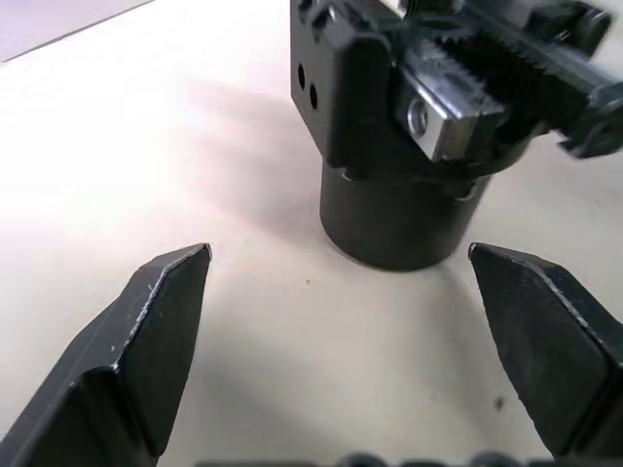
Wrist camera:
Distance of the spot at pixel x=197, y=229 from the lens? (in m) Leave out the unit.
0.124
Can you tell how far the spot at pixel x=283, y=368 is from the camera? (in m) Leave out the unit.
0.093
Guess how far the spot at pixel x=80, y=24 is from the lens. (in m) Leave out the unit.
0.240
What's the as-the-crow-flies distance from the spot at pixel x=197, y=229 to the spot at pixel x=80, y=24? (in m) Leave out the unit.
0.207
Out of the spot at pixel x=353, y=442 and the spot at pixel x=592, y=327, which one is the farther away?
spot at pixel x=353, y=442
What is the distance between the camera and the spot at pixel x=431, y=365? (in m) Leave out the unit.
0.095
